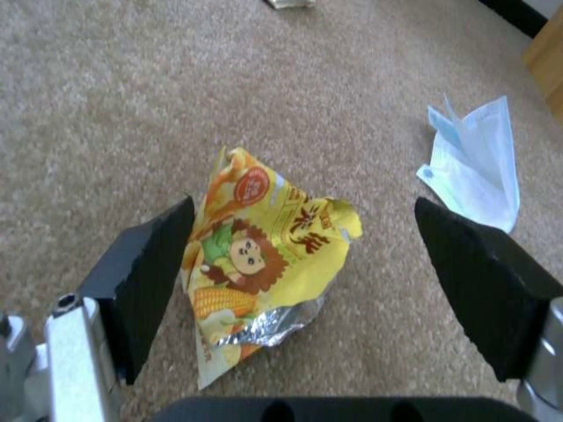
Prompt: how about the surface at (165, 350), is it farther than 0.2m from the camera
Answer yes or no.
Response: No

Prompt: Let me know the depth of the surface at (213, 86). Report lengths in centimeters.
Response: About 23.2cm

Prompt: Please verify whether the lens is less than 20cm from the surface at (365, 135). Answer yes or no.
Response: No

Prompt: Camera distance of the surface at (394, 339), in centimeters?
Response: About 17.9cm

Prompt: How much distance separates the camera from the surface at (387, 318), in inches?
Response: About 7.3in

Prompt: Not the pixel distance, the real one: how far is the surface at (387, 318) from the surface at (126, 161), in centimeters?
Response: About 18.1cm

